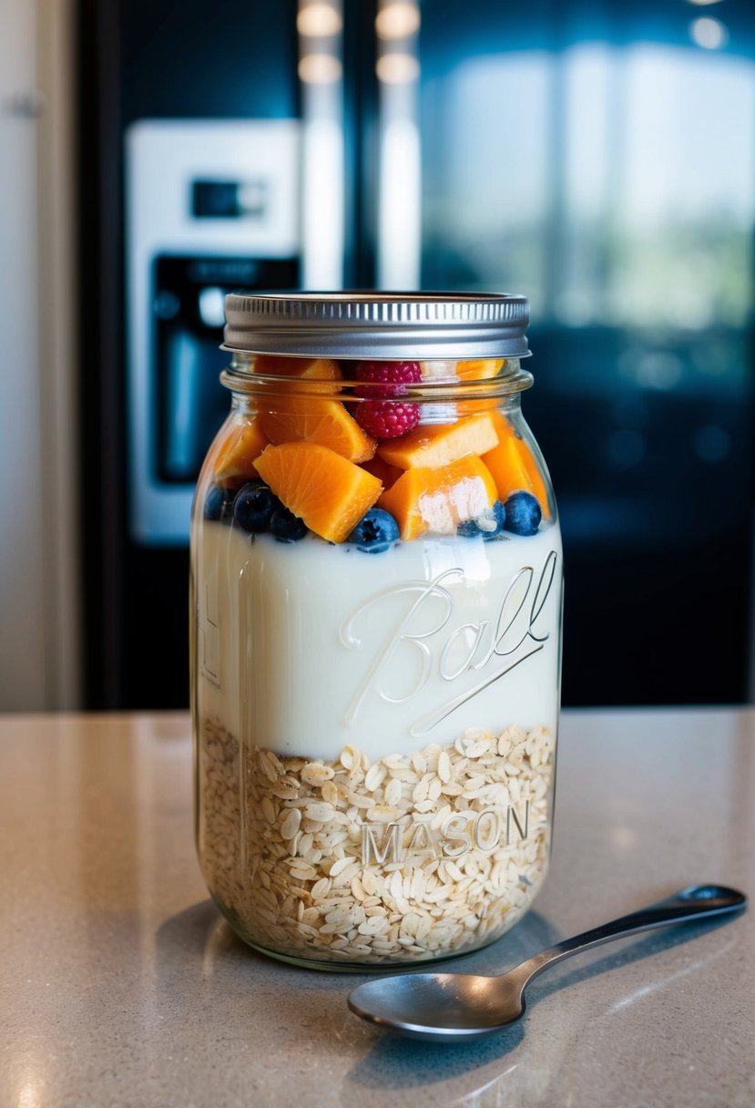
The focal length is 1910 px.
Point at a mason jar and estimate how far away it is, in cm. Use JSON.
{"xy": [374, 630], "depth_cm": 48.8}
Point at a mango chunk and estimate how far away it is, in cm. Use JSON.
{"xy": [440, 497], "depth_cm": 48.6}
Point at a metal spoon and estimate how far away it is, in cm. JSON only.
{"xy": [505, 991], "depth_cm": 48.3}
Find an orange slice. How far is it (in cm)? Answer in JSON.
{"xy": [319, 487], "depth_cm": 47.8}
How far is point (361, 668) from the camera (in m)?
0.489
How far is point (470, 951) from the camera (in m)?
0.520
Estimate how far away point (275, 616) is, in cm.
49.2
